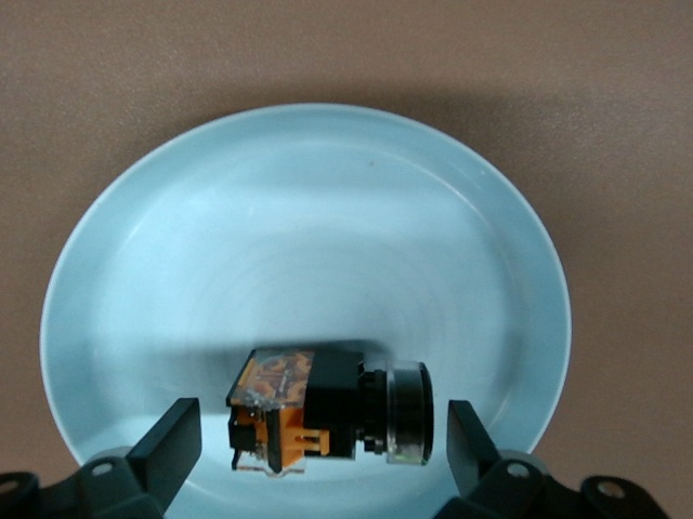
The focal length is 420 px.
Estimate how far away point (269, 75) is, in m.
0.136
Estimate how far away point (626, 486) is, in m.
0.095
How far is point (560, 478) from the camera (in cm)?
20.3
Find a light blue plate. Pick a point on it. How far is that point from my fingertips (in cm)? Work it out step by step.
Where the fingertips would meet: at (323, 422), depth: about 16.4 cm
Light blue plate: at (299, 222), depth: about 14.7 cm
Ahead = object depth - fingertip depth = 14.7 - 16.4 = -1.7 cm
Right of the fingertips: about -0.7 cm
Down from the fingertips: about -7.7 cm
Straight-line distance = sqrt(ahead^2 + right^2 + down^2) = sqrt((-1.7)^2 + (-0.7)^2 + (-7.7)^2) = 7.9 cm
